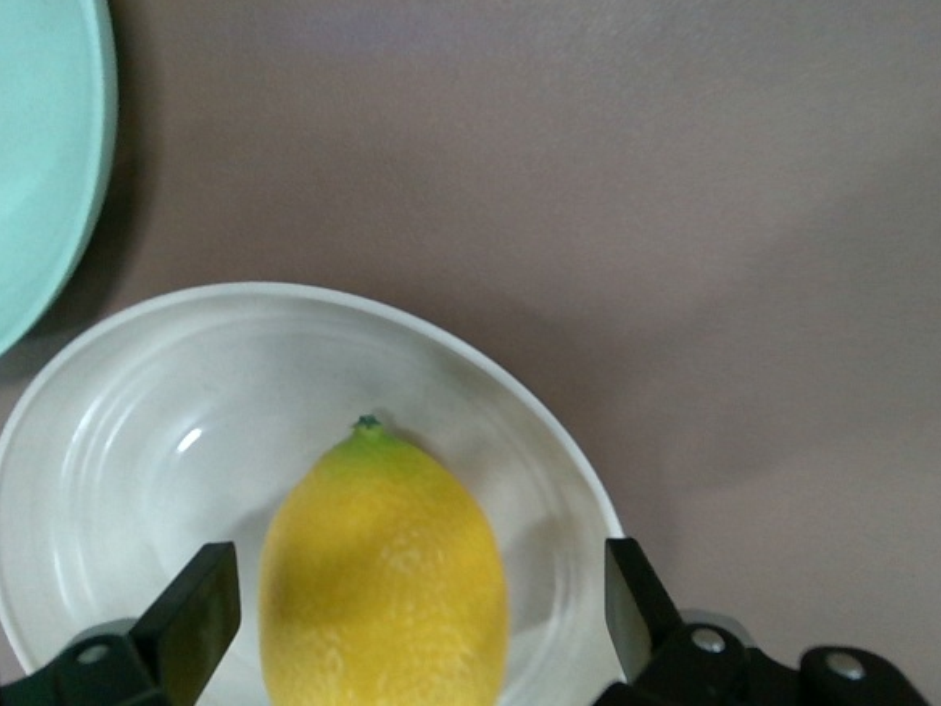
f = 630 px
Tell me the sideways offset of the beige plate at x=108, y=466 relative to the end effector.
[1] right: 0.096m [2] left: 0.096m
[2] left: 0.096m
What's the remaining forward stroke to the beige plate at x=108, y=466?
0.025m
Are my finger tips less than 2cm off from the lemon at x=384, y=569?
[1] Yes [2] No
[2] No
